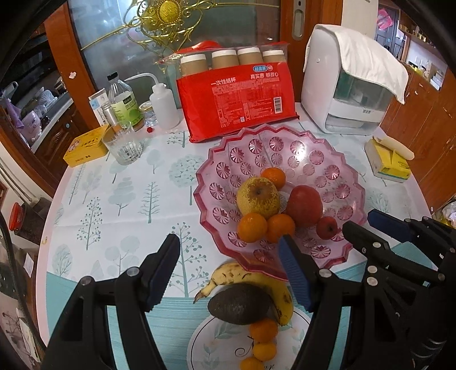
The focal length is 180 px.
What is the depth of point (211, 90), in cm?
31.3
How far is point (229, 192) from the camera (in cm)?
29.2
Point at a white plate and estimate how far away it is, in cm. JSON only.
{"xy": [209, 339], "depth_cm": 19.1}
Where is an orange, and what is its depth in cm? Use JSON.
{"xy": [252, 226], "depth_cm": 22.0}
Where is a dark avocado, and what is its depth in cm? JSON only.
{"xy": [242, 303], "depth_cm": 18.0}
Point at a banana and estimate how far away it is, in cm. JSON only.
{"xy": [230, 273], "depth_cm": 22.3}
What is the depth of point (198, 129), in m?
0.361
